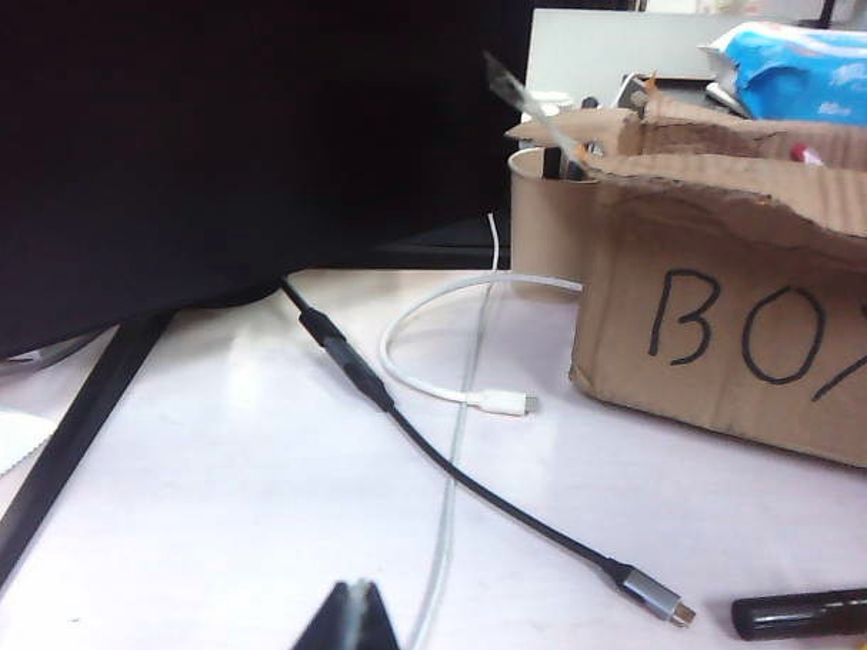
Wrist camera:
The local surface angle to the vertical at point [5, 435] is 84 deg.
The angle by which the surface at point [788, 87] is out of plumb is 7 deg.
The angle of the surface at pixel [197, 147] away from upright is 4 deg.
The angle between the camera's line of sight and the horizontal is 32 deg.
